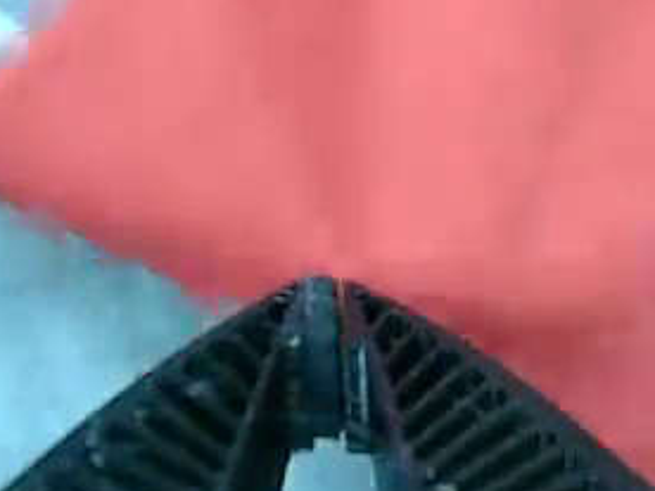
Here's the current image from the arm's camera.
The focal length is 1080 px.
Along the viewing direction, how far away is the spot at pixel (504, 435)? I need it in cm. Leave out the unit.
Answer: 10.4
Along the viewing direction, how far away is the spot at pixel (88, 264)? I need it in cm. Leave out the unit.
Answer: 15.8
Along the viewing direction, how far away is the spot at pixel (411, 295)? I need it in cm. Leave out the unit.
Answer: 14.0
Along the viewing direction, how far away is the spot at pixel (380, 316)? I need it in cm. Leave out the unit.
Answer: 12.3
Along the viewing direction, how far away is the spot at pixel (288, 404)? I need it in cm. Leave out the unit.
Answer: 12.1
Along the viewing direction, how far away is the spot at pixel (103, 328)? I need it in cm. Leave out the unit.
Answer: 15.6
